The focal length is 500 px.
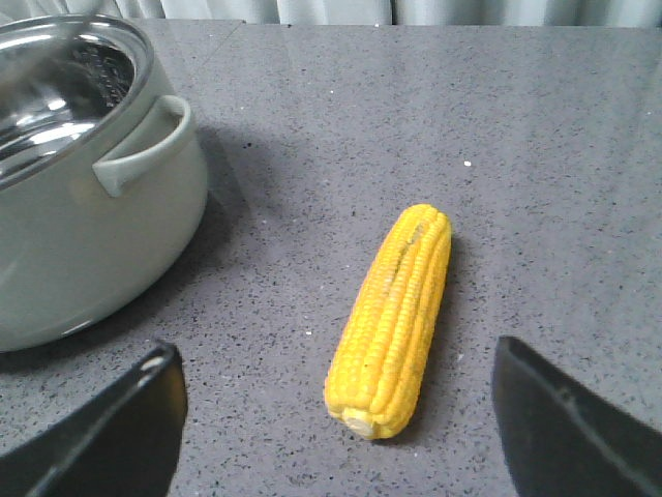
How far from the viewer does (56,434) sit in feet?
0.237

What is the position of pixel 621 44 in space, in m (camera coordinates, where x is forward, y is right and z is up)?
(0.523, 0.293, 0.198)

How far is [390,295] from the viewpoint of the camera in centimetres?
28.4

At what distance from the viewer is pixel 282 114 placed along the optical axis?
0.522m

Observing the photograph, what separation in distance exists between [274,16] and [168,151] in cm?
46.5

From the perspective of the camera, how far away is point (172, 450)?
0.306ft

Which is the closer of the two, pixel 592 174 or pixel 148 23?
pixel 592 174

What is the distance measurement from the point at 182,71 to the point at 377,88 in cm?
24.6

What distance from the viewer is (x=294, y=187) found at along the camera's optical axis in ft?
1.440

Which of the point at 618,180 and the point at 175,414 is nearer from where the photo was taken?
the point at 175,414

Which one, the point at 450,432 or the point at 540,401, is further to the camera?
the point at 450,432

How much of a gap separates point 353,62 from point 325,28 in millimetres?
100

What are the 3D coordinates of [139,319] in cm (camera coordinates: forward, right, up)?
(36.0, -13.8, -5.8)

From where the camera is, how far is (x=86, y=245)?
301 millimetres

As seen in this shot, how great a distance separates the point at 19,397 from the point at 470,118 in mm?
417

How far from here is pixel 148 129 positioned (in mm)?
312

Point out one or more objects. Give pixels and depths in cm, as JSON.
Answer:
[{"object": "corn", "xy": [392, 315], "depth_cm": 27.5}]

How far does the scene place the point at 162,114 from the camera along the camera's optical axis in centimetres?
32.3
